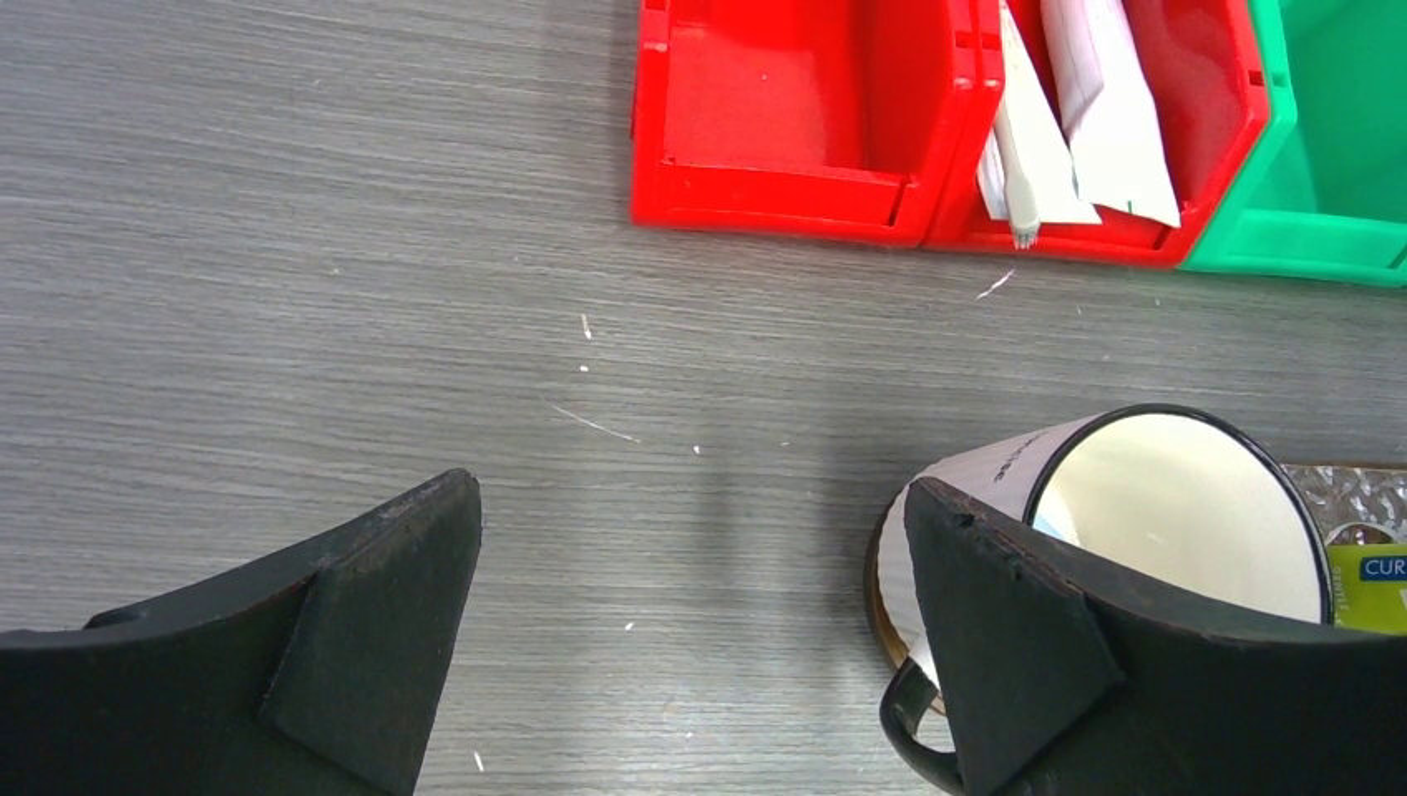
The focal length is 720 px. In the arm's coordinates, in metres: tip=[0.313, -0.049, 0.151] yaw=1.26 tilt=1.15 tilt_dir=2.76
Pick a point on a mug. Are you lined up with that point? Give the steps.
Mug: at (1140, 481)
Going straight down, the gripper lands at: (640, 541)
Offset right in the picture ≈ 0.141 m
Offset up in the picture ≈ 0.012 m
Picture right, in the arm's axes = (cos(yaw), sin(yaw)) = (cos(1.26), sin(1.26)) = (0.306, 0.952)
Picture up, in the arm's axes = (-sin(yaw), cos(yaw)) = (-0.952, 0.306)
Move = offset right · picture right + offset up · picture up = 0.141 · (0.306, 0.952) + 0.012 · (-0.952, 0.306) = (0.032, 0.138) m
Target = tip + move = (0.313, -0.049) + (0.032, 0.138) = (0.345, 0.089) m
Length of the move = √(0.032² + 0.138²) = 0.142 m
Lined up (within 0.02 m)? 0.142 ≥ 0.02, so no
